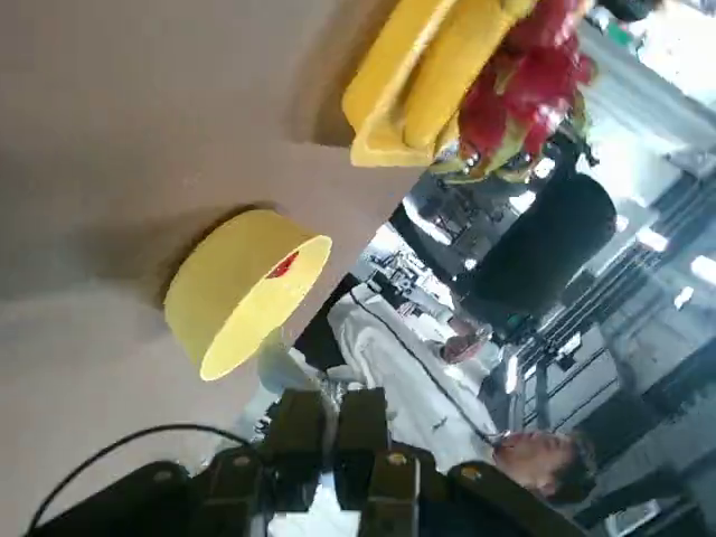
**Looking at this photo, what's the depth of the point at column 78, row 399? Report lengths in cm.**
26.1

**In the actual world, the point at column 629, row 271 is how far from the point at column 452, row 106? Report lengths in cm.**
652.2

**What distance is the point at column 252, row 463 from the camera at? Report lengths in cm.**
9.9

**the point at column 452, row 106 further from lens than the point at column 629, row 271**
no

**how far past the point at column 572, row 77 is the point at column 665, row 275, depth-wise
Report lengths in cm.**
529.8

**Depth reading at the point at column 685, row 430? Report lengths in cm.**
368.0

